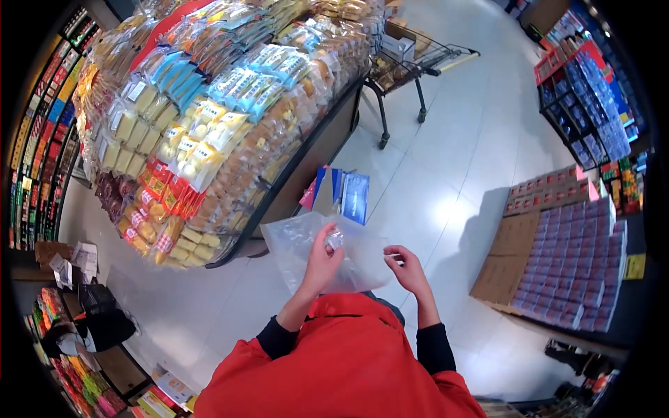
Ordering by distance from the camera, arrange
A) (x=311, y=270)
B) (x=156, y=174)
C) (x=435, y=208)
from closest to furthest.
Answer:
(x=311, y=270), (x=156, y=174), (x=435, y=208)

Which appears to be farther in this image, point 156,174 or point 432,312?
point 156,174

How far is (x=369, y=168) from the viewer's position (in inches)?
65.56

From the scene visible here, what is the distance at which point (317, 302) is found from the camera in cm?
59.7

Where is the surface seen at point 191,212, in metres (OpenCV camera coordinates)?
(-0.416, 0.012, 0.529)

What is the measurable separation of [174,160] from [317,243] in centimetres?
48.1

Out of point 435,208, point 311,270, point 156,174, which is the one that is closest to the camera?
point 311,270

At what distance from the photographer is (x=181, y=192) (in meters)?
0.48

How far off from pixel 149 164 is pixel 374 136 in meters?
1.53

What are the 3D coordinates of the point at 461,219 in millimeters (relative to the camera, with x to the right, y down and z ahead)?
(1099, 95, 1612)

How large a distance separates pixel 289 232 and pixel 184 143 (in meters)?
0.43

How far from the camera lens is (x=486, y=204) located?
162.0cm

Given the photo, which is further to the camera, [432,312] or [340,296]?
[340,296]

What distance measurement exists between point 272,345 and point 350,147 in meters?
1.51

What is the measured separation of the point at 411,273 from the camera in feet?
1.58

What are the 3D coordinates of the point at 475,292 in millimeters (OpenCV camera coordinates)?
(1174, 690, 1387)

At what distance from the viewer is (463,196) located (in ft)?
5.39

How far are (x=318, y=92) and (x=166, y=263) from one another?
796 mm

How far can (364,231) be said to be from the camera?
1.64 metres

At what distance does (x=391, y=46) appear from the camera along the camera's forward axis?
102.0 centimetres

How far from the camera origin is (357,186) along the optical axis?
46.94 inches

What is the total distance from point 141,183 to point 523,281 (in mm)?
2103
